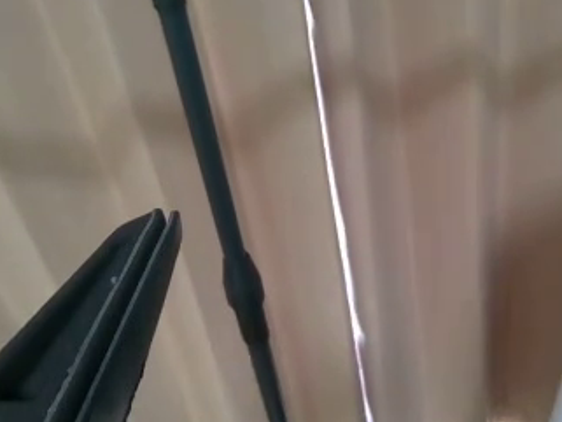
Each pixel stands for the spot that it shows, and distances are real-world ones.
The segment joining the spot at (x=177, y=193) and the spot at (x=69, y=260) has a length of 154 mm.
With the spot at (x=128, y=60) set to zero depth, the spot at (x=69, y=260) sits at 101 mm.
The spot at (x=32, y=196) has a depth from the camera of 651 mm.
Between the spot at (x=119, y=2) and the spot at (x=32, y=196), the distance is 232 mm.
